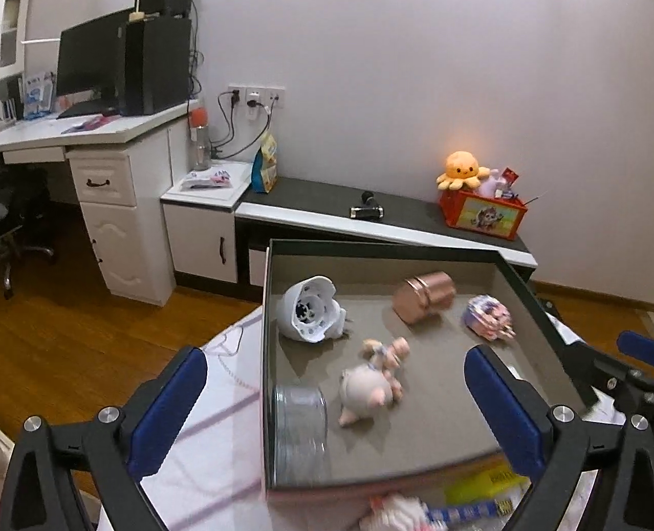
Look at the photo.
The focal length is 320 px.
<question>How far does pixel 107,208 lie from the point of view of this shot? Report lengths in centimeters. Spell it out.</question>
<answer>Eighty-nine centimetres.</answer>
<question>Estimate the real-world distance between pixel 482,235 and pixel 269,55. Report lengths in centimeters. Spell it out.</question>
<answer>One hundred twelve centimetres.</answer>
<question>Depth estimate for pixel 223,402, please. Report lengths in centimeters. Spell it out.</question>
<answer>Twenty-three centimetres.</answer>
